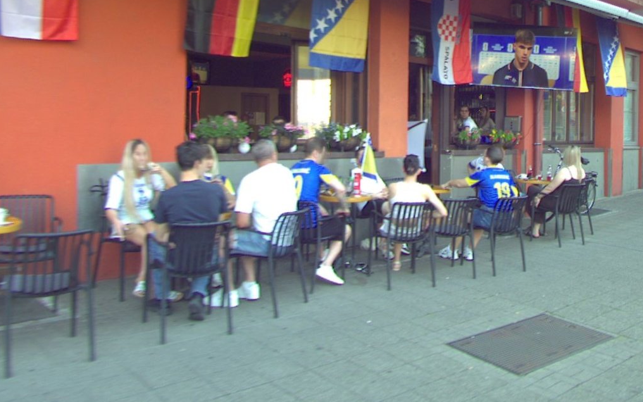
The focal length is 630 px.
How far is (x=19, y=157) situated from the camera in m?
5.53

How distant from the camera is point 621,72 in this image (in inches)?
447

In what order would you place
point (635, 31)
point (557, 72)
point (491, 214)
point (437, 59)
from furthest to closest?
point (635, 31), point (557, 72), point (437, 59), point (491, 214)

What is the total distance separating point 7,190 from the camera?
551 cm

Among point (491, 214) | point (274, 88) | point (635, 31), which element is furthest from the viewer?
point (274, 88)

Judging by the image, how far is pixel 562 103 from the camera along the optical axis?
12310mm

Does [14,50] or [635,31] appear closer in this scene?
[14,50]

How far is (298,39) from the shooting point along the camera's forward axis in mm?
7732

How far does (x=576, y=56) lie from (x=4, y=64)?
873cm

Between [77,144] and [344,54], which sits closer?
[77,144]

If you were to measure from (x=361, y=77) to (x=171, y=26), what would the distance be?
2.89m

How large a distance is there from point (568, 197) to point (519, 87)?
2753mm

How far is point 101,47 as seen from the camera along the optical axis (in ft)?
18.9

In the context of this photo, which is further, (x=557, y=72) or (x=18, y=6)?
(x=557, y=72)

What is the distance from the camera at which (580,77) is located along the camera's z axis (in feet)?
34.2

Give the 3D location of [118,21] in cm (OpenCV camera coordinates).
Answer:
(-185, -160, 583)

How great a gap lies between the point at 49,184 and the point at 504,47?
683cm

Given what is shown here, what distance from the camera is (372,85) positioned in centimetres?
823

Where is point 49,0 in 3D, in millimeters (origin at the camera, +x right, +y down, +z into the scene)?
(-2253, -1613, 5321)

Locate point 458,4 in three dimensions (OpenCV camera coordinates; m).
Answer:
(1.91, -2.64, 8.45)

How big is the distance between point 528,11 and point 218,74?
828 centimetres

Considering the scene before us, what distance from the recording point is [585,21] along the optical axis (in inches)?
441

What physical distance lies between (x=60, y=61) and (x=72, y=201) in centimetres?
118
